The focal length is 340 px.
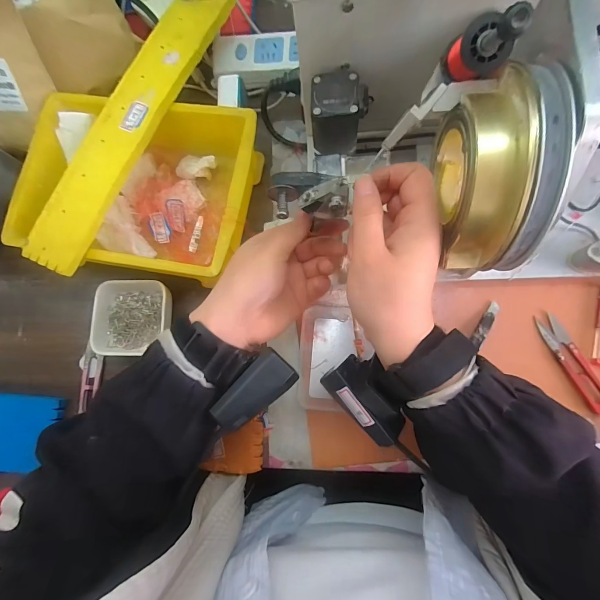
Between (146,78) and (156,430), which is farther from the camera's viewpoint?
(146,78)

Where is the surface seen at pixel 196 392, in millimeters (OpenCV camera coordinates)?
(-79, 70, 254)

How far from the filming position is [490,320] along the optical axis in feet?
1.154

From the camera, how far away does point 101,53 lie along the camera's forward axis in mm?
389

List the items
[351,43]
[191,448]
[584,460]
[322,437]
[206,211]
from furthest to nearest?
[206,211] > [322,437] > [351,43] > [191,448] > [584,460]

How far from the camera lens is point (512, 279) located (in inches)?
13.72

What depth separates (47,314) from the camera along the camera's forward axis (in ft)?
1.411

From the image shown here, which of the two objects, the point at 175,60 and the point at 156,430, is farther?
the point at 175,60

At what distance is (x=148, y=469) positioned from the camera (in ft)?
0.746

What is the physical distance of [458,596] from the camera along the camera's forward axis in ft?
0.575

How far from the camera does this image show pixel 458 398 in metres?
0.218

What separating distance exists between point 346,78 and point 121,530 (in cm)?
38.6

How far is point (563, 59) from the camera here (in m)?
0.185

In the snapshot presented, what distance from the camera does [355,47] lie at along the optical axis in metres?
0.293

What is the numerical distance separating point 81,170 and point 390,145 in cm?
30.0

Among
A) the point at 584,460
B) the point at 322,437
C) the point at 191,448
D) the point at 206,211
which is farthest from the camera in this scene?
the point at 206,211

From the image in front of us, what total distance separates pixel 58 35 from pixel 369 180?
375 mm

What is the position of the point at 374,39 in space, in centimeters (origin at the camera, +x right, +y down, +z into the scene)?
(6.1, -21.1, 28.7)

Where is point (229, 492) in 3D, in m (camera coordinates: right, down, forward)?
(-0.069, 0.188, 0.323)

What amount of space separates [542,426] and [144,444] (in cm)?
25.7

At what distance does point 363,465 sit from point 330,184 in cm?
26.5

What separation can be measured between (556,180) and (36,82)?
0.503 m
